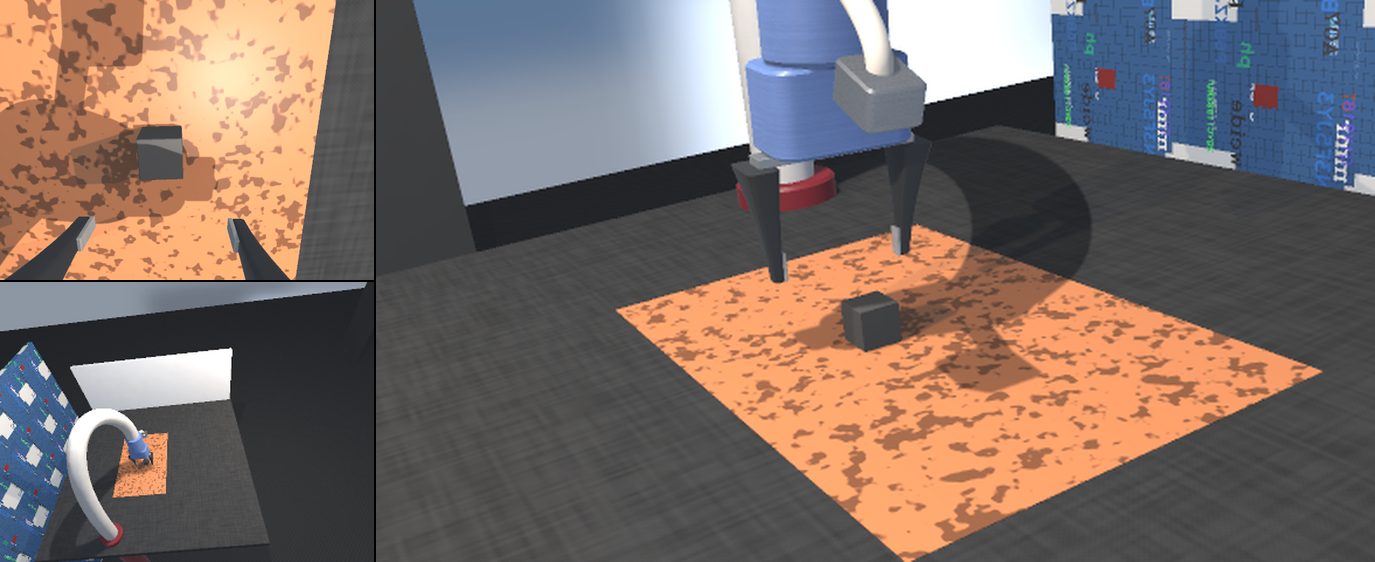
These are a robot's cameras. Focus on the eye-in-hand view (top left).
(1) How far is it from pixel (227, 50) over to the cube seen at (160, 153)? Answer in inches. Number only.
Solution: 2.8
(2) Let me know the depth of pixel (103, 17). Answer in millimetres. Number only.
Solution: 125
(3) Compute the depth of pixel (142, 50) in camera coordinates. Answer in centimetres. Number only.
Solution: 13.2
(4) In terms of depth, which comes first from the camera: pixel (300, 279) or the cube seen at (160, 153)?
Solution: cube seen at (160, 153)
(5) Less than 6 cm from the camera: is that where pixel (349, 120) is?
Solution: No.
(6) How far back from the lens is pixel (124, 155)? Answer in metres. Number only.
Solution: 0.154
